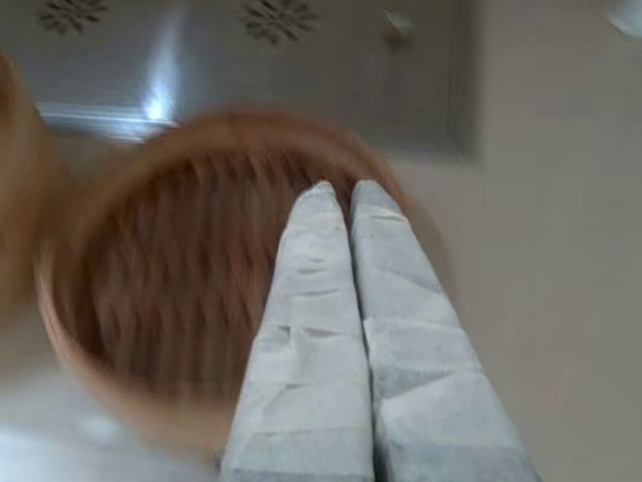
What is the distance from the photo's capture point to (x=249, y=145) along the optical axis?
0.543m

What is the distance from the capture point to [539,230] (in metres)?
0.526

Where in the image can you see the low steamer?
(177,274)

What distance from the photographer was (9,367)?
479 millimetres

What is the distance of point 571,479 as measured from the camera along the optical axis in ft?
1.374

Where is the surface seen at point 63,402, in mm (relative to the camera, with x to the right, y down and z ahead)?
(-194, 122, 460)

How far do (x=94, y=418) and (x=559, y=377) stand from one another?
0.340m

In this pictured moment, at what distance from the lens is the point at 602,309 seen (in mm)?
483

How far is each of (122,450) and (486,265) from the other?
313 millimetres

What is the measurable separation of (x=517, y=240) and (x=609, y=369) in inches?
4.83

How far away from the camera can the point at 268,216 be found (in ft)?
1.655

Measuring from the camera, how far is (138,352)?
45.0cm

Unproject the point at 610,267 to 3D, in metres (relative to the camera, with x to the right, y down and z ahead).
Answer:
(0.230, 0.021, 0.501)

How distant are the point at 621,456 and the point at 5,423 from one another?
0.438 metres

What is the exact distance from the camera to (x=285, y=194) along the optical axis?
1.678ft

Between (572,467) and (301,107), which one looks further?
(301,107)
